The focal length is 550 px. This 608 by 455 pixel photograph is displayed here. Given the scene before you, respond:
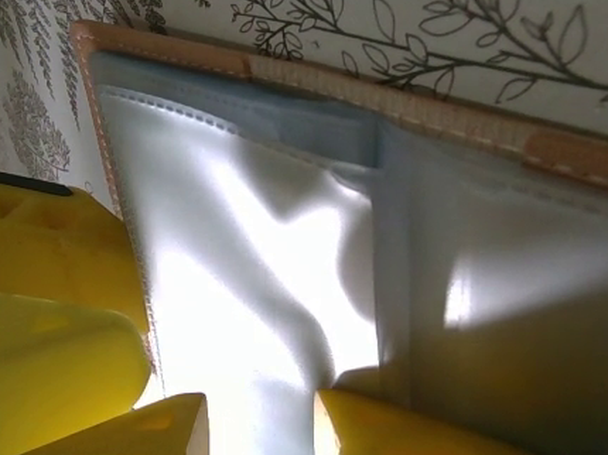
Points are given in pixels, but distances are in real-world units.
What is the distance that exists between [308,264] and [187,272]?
0.126 feet

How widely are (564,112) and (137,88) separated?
0.075 m

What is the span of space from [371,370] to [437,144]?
40 mm

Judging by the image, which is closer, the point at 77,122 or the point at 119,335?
the point at 119,335

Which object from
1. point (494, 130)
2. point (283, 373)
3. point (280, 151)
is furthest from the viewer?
point (283, 373)

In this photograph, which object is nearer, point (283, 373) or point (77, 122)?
point (283, 373)

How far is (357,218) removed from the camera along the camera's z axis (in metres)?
0.076

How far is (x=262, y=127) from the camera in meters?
0.081

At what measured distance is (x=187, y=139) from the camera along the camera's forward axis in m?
0.096

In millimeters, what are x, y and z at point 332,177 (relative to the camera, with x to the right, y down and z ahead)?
(4, -7, 76)

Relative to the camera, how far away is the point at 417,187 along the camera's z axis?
6.8 cm

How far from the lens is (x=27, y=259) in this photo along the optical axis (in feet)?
0.368

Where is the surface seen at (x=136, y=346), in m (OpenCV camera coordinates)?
(-0.028, 0.020, 0.092)

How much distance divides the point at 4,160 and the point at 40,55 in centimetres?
11.5

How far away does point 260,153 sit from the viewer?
0.274ft

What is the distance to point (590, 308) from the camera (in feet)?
0.194

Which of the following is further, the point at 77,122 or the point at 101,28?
the point at 77,122

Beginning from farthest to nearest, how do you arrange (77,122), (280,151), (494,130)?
(77,122) → (280,151) → (494,130)

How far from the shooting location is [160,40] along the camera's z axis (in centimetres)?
10.1

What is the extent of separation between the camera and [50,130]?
182 mm

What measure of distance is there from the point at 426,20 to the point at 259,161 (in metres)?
0.033

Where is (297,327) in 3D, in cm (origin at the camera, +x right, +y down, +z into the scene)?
(-0.1, 1.7, 9.7)
